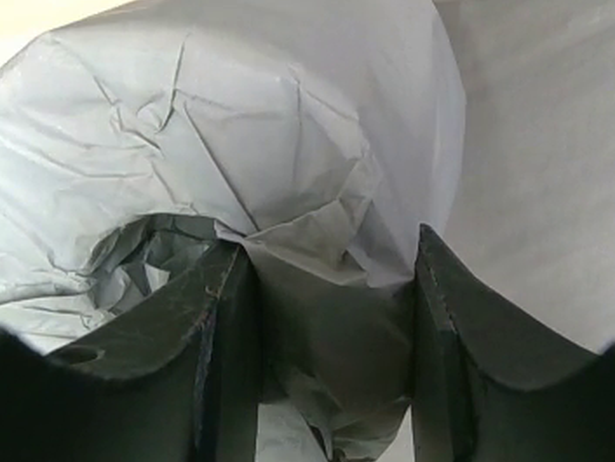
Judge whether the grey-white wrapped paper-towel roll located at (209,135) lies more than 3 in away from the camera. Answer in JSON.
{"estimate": true}
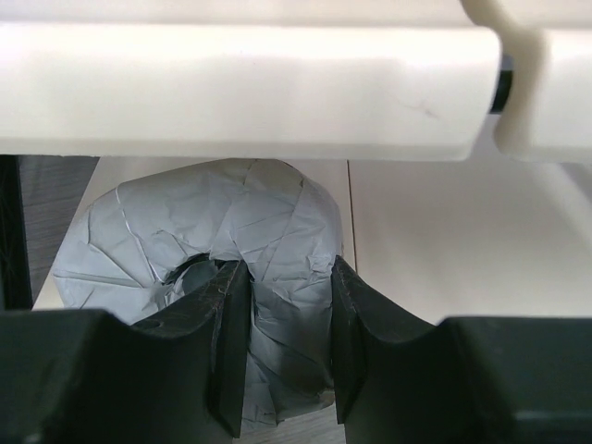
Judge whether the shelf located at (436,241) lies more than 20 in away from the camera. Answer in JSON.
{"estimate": false}
